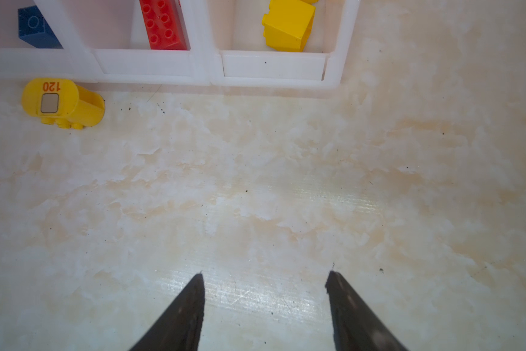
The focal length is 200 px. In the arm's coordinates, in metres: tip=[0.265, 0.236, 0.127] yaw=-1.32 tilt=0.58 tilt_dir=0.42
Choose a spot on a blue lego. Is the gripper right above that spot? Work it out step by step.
Blue lego: at (36, 33)
Where the gripper would land: (275, 233)
Error right in the picture ≈ -0.255 m
Error up in the picture ≈ 0.197 m
Picture right, in the arm's axes = (cos(yaw), sin(yaw)) = (cos(-1.32), sin(-1.32)) = (0.248, -0.969)
Picture up, in the arm's axes = (-sin(yaw), cos(yaw)) = (0.969, 0.248)
Move = error right * picture right + error up * picture up = -0.255 * (0.248, -0.969) + 0.197 * (0.969, 0.248) = (0.128, 0.296) m
Target = tip + move = (0.265, 0.236) + (0.128, 0.296) = (0.393, 0.532) m
Distance to move = sqrt(0.128^2 + 0.296^2) = 0.322 m
Lined up (within 0.02 m)? 0.322 >= 0.02, so no
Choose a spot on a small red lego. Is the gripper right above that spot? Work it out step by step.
Small red lego: at (157, 11)
Where the gripper would land: (275, 233)
Error right in the picture ≈ -0.122 m
Error up in the picture ≈ 0.216 m
Picture right, in the arm's axes = (cos(yaw), sin(yaw)) = (cos(-1.32), sin(-1.32)) = (0.248, -0.969)
Picture up, in the arm's axes = (-sin(yaw), cos(yaw)) = (0.969, 0.248)
Move = error right * picture right + error up * picture up = -0.122 * (0.248, -0.969) + 0.216 * (0.969, 0.248) = (0.179, 0.172) m
Target = tip + move = (0.265, 0.236) + (0.179, 0.172) = (0.444, 0.408) m
Distance to move = sqrt(0.179^2 + 0.172^2) = 0.248 m
Lined up (within 0.02 m)? 0.248 >= 0.02, so no
